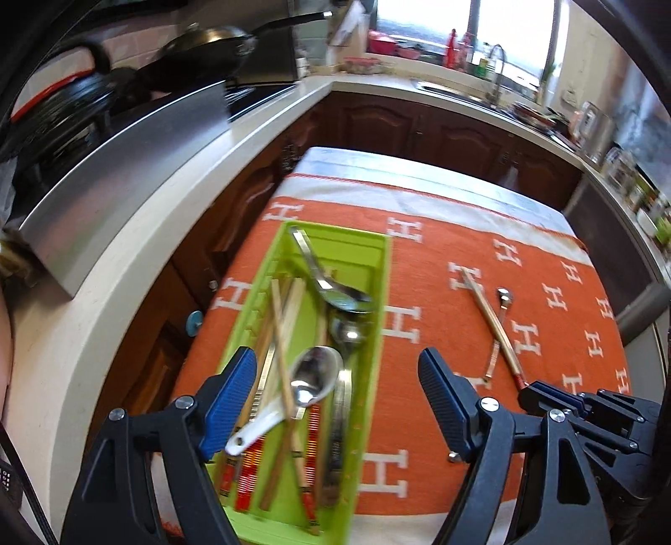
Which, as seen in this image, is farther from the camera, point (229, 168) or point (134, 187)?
point (229, 168)

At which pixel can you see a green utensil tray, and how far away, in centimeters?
(379, 294), 22.9 centimeters

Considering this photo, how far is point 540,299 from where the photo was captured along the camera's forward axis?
0.284 metres

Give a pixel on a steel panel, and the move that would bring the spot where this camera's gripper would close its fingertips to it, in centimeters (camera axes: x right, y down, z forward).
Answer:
[126,167], offset (-21.0, -15.4, 4.7)

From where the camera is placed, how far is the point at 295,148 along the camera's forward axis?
56.6 cm

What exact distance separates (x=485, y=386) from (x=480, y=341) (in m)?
0.053

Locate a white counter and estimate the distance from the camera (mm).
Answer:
[138, 251], 177 mm

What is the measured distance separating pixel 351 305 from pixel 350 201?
20.1cm

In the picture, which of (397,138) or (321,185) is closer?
(321,185)

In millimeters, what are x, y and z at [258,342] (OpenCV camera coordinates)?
(-71, 53, 230)

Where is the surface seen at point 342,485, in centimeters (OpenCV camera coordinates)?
(0.6, 15.1, 15.2)

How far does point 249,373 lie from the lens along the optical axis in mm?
109

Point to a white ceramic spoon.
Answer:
(268, 424)

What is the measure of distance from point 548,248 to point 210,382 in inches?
21.07

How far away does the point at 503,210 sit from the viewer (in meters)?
0.415

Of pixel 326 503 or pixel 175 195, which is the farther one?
pixel 175 195

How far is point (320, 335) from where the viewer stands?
0.783 ft

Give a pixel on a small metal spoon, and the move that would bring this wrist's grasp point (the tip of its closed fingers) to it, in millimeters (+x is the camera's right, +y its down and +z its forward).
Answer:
[503, 299], offset (216, -16, 146)

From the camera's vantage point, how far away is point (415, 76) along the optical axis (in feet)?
3.155

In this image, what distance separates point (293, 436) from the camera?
0.589ft

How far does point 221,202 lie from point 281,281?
0.164m

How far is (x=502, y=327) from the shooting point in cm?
24.9
